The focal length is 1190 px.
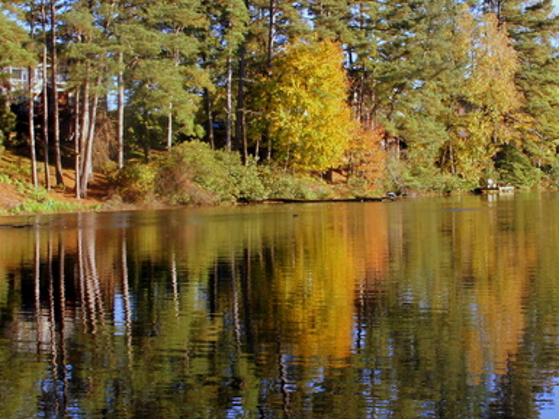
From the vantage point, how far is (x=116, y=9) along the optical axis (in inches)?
2117

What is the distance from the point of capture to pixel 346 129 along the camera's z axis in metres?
61.2

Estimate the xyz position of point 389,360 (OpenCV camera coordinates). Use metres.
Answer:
(1.00, 1.37, 10.77)

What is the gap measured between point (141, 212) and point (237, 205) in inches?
300

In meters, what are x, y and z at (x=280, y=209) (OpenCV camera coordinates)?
(0.06, 0.00, 49.38)

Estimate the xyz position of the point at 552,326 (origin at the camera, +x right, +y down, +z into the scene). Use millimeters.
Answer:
(2920, 1258, 12709)

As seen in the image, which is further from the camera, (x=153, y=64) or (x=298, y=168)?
(x=298, y=168)

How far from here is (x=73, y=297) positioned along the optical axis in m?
16.6

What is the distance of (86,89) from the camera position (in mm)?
52527

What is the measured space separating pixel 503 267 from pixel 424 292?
3.98 m

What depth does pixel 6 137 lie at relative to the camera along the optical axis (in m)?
60.1

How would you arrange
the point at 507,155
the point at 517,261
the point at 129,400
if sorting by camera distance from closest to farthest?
the point at 129,400 → the point at 517,261 → the point at 507,155

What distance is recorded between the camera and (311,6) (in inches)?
2540

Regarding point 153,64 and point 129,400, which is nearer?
point 129,400

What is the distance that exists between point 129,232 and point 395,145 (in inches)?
1548

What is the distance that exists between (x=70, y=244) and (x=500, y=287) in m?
14.3

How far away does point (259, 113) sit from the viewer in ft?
202

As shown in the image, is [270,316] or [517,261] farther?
[517,261]

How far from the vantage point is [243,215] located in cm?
4398

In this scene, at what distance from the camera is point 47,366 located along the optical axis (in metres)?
10.9

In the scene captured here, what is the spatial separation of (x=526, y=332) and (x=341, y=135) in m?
48.3

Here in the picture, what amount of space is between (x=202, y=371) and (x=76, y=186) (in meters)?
44.9

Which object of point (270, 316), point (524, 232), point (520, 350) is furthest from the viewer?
point (524, 232)
